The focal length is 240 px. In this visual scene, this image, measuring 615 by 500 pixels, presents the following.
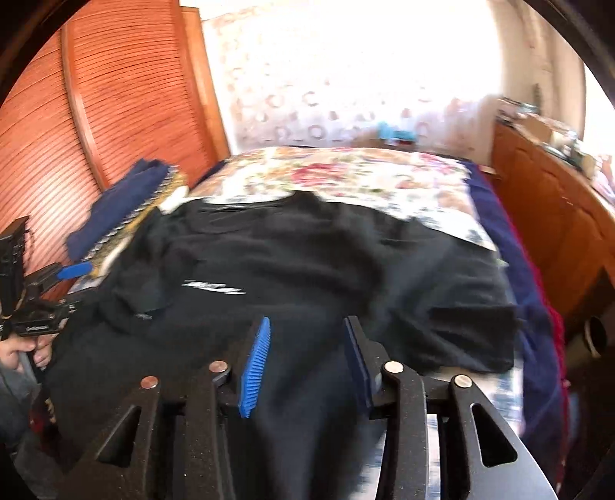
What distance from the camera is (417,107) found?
1.327 meters

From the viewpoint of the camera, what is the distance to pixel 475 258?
16.3cm

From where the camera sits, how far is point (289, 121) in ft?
5.526

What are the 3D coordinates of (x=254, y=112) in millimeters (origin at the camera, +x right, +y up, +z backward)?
(-421, 1230, -1681)

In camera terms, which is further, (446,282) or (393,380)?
(446,282)

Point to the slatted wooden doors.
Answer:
[115, 96]

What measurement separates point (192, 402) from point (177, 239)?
24.7cm

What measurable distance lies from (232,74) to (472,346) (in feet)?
7.109

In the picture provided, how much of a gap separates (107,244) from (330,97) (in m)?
1.745

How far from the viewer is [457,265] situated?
16.0 centimetres

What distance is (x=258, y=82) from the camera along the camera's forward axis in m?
1.480

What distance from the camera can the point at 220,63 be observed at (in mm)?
1369

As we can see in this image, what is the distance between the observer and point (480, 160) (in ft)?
4.549

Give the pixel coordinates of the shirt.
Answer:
(346, 269)

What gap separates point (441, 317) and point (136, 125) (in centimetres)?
118.7

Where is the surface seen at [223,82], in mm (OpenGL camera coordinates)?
(-678, 1486, -1502)

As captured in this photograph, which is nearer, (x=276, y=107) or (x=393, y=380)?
(x=393, y=380)

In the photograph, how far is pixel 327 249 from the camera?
0.203 m

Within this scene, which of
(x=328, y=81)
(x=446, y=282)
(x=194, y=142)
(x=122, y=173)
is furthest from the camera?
(x=328, y=81)
